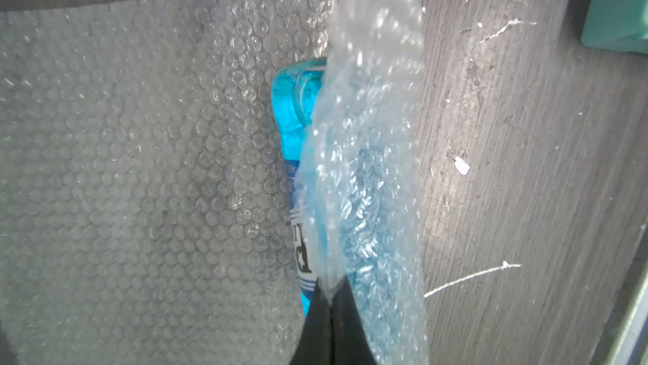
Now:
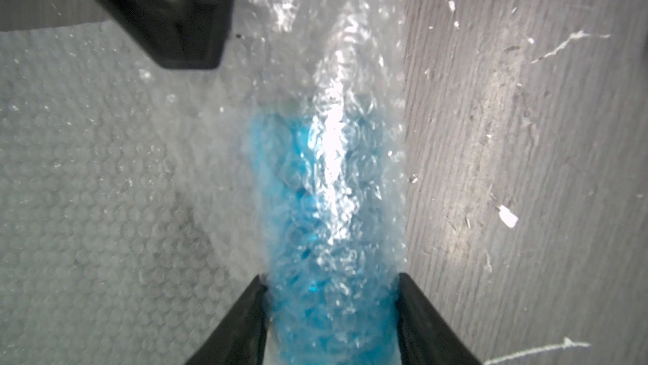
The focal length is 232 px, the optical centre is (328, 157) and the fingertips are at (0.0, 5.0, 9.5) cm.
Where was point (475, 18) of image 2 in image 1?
[437, 5]
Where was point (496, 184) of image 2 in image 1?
[453, 139]
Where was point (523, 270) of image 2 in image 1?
[473, 209]
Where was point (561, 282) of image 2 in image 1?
[501, 217]
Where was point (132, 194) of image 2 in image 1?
[141, 159]
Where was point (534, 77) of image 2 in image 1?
[482, 54]
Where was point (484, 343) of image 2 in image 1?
[442, 269]
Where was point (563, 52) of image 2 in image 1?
[503, 34]
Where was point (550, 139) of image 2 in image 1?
[493, 103]
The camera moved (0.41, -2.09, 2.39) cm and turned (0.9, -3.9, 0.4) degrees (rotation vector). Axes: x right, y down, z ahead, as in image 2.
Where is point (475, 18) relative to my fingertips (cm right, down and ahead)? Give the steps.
Same point in image 1: (437, 5)
Lens distortion: small
With the camera's turn undone = (437, 5) rotated by (-0.9, 3.9, -0.4) degrees = (455, 4)
Disparity in x = 455 − 475 = -20 px
Pixels from centre = 455 − 328 = 127 px
Depth = (focal length × move right − pixels from centre × move ahead) ÷ disparity = (232 × 0.41 − 127 × 2.39) ÷ (-20) = (95.12 − 303.53) ÷ (-20) = -208.41 ÷ (-20) = 10.4 cm
Right of the camera ≈ 6.6 cm
Down from the camera ≈ -5.8 cm
Offset = (right, down, depth) − fingertips = (6.6, -5.8, 10.4) − (0.0, 5.0, 9.5) = (6.6, -10.8, 0.9) cm
Between the fingers? no
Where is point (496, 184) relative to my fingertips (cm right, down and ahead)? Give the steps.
Same point in image 1: (453, 139)
Lens distortion: small
With the camera's turn undone = (453, 139) rotated by (-0.9, 3.9, -0.4) degrees = (474, 141)
Disparity in y = 141 − 184 = -43 px
Pixels from centre = 141 − 157 = -16 px
Depth = (focal length × move down − pixels from centre × move ahead) ÷ disparity = (232 × (-2.09) − (-16) × 2.39) ÷ (-43) = (-484.88 − (-38.24)) ÷ (-43) = -446.64 ÷ (-43) = 10.4 cm
Right of the camera = (x − centre x) × depth ÷ focal length = (496 − 328) × 10.4 ÷ 232 = 7.5 cm
Down from the camera = (y − centre y) × depth ÷ focal length = (184 − 157) × 10.4 ÷ 232 = 1.2 cm
Offset = (right, down, depth) − fingertips = (7.5, 1.2, 10.4) − (0.0, 5.0, 9.5) = (7.5, -3.8, 0.9) cm
Between the fingers? no
